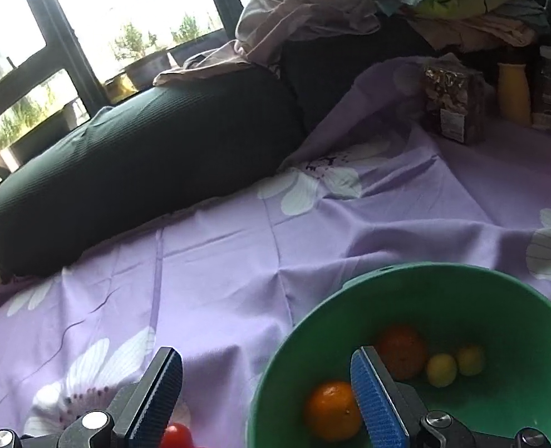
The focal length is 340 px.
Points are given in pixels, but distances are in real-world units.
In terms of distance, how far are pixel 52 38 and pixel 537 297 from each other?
136.1 centimetres

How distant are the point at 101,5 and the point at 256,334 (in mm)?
1300

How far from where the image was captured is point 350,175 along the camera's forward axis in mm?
460

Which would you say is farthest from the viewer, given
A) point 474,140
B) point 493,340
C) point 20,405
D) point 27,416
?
point 474,140

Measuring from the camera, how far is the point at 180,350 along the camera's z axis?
0.30 m

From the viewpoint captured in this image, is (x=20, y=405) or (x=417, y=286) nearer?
(x=417, y=286)

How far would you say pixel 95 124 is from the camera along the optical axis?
1.998ft

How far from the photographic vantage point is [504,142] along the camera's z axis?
0.46m

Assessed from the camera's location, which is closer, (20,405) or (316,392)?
(316,392)

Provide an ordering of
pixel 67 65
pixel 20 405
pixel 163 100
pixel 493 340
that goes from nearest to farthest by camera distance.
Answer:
pixel 493 340
pixel 20 405
pixel 163 100
pixel 67 65

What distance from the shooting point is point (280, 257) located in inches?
15.45

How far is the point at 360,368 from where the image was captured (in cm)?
10.2

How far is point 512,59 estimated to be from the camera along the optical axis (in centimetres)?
46.1

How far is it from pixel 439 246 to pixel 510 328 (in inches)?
5.27

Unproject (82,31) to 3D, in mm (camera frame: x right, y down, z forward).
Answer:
(-695, -736, 978)

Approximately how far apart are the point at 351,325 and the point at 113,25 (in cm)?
132.2

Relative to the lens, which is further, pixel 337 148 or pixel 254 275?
pixel 337 148

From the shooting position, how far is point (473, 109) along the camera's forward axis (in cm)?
44.7

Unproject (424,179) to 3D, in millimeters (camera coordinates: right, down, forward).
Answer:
(188, -60, 404)

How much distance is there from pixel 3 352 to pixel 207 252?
41.8cm

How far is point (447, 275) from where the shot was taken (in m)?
0.21

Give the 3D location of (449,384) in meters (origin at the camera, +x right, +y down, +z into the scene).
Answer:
(0.130, 0.114, 0.209)

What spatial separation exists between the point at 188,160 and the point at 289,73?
0.23m
